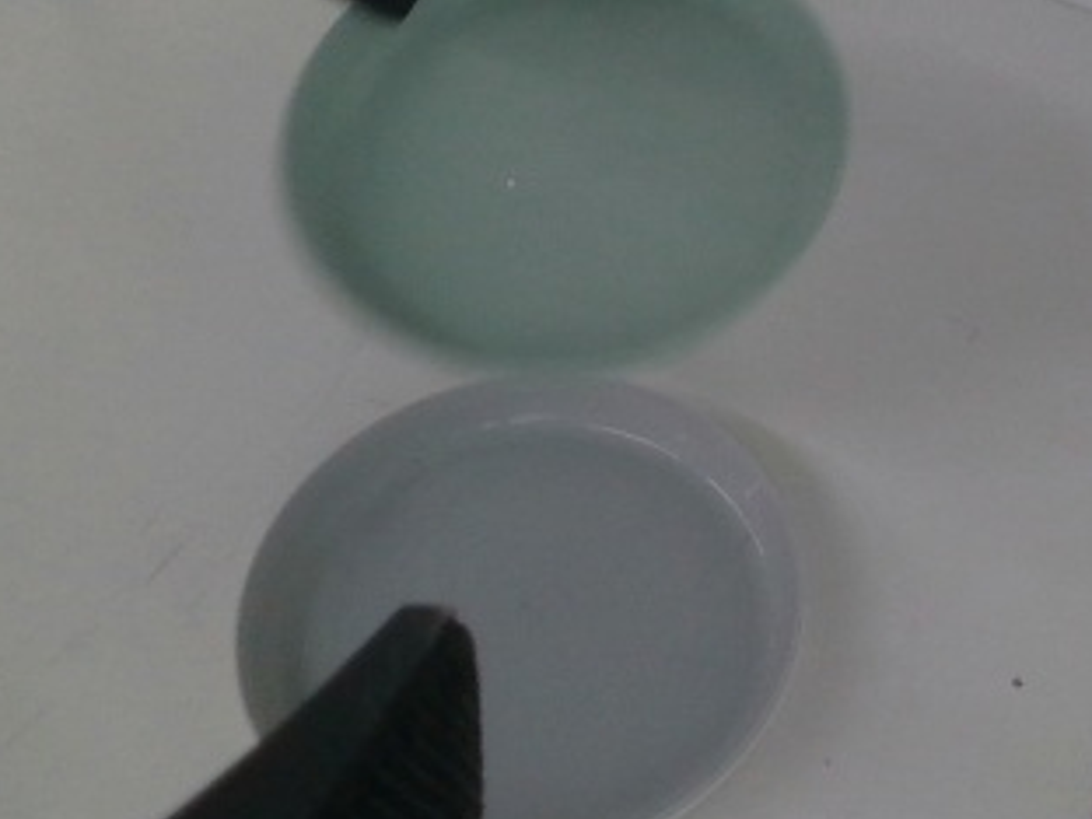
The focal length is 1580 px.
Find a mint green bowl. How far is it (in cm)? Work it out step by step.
Pixel: (565, 138)
Endpoints: (285, 143), (845, 143)
Apparent span = 845 - 285 = 560 px
Actual span ~ 18.1 cm
Depth = focal length * actual span / apparent span = 1580 * 18.1 / 560 = 51.1 cm
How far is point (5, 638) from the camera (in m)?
0.538
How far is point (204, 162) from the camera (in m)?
0.705
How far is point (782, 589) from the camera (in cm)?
51.6
